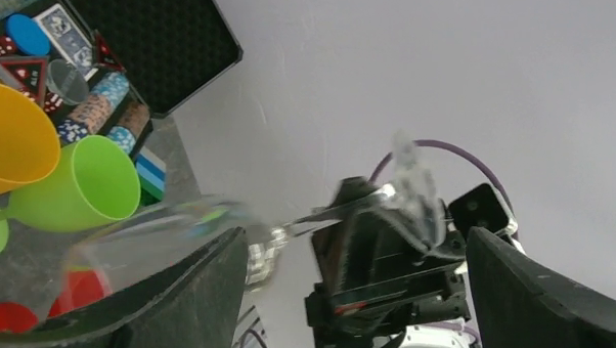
Need depth of the blurred bowl at (160,234) from the camera. (Unit: inches) Roughly is fine. Answer in a sentence.
Measured from the camera, the blurred bowl at (160,234) is 9 inches away.
How far is the surface at (585,9) from me, looking through this camera (inches)? Roughly is fine. Tell me briefly.
The surface at (585,9) sits 29 inches from the camera.
Please report the distance between the lens and the surface at (15,203). (Unit: inches) Roughly is fine. Answer in a sentence.
The surface at (15,203) has a depth from the camera of 17 inches.
camera to the surface at (288,47) distance pls
(Unit: inches) Roughly is fine. Answer in a sentence.
The estimated depth of the surface at (288,47) from the camera is 35 inches.
What distance is there between the blurred bowl at (160,234) and the surface at (291,176) (inches)? Roughly is fine. Answer in a sentence.
The actual distance between the blurred bowl at (160,234) and the surface at (291,176) is close to 27 inches.
Give me the range from the camera to the surface at (261,329). (Unit: inches) Roughly is fine. Answer in a sentence.
The distance from the camera to the surface at (261,329) is 38 inches.
Find the depth of the surface at (291,176). (Unit: inches) Roughly is fine. Answer in a sentence.
Looking through the camera, the surface at (291,176) is about 36 inches away.
The surface at (89,14) is less than 20 inches from camera, true?
nope
